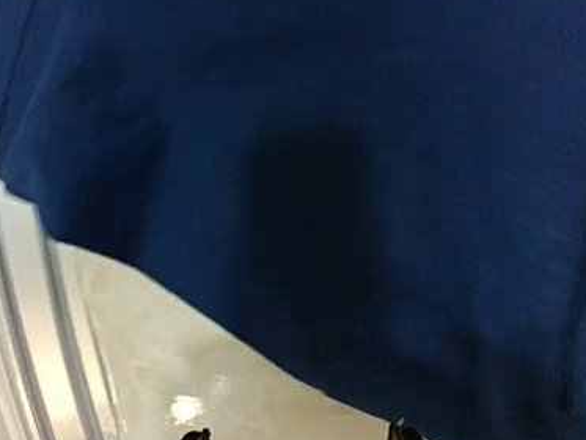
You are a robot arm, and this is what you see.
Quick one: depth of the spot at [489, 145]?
148 millimetres
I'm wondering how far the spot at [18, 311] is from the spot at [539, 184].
204 millimetres
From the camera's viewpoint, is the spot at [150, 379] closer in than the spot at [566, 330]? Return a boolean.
false
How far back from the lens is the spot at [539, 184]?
146 millimetres
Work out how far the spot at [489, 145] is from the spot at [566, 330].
63 millimetres
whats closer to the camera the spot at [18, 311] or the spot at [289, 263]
the spot at [289, 263]
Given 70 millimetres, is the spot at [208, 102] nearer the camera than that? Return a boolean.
false
